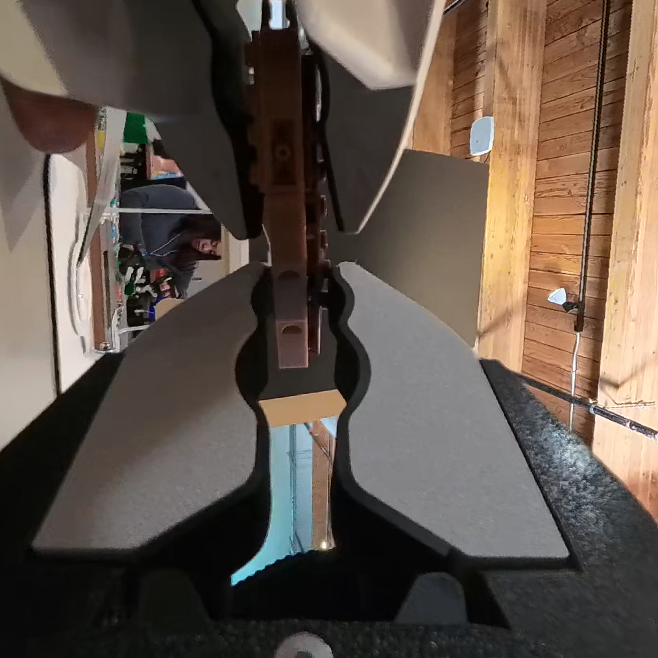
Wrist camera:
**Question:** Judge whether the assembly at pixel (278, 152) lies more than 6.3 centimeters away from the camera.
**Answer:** Yes.

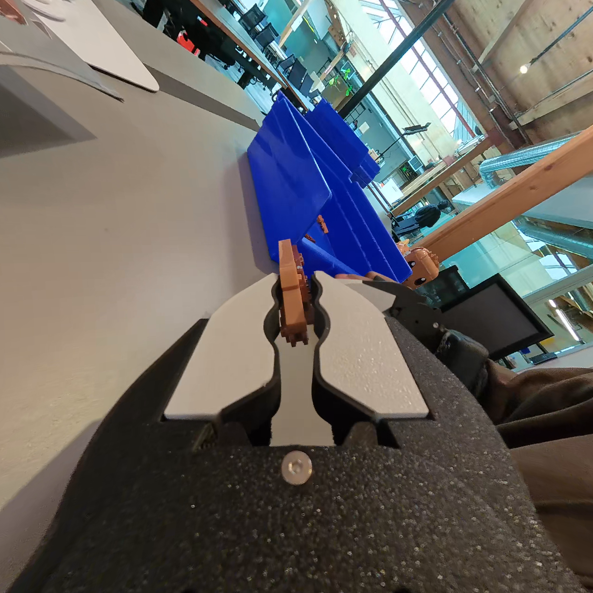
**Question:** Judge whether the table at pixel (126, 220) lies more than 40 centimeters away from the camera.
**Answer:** No.

